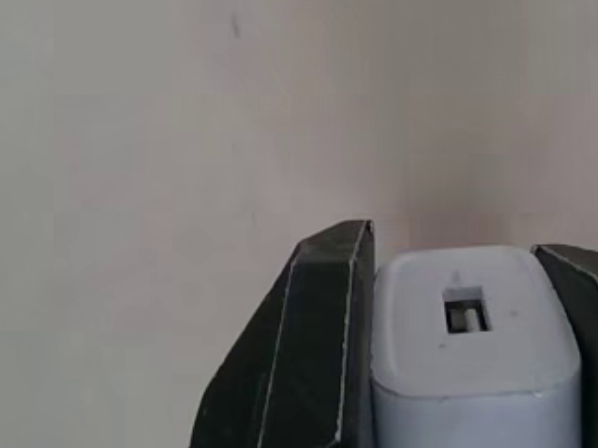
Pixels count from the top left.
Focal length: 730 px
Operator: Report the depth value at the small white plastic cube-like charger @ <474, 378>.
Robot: about 0.073 m
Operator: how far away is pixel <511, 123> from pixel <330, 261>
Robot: about 0.051 m
